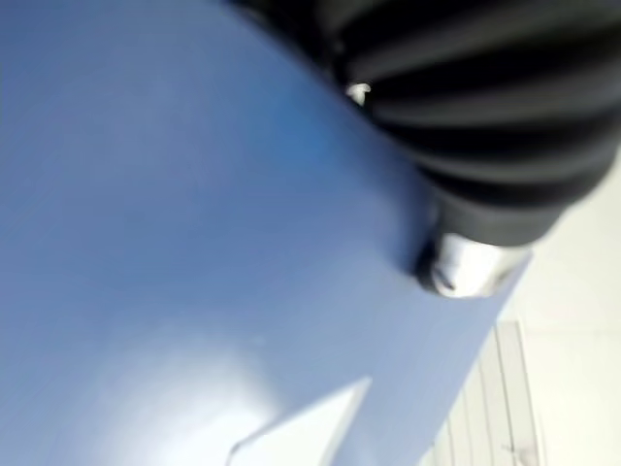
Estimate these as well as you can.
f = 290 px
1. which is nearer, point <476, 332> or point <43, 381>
Point <43, 381>, by the look of it.
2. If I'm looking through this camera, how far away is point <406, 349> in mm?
105 mm from the camera.
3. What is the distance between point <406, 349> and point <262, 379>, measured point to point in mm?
That's roughly 57 mm.
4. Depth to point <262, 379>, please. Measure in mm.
It's 71 mm away.
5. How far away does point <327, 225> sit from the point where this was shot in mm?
The depth is 71 mm.
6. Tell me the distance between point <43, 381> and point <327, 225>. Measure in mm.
It's about 58 mm.
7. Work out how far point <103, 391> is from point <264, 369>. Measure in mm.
roughly 31 mm
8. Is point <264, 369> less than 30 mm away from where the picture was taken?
nope
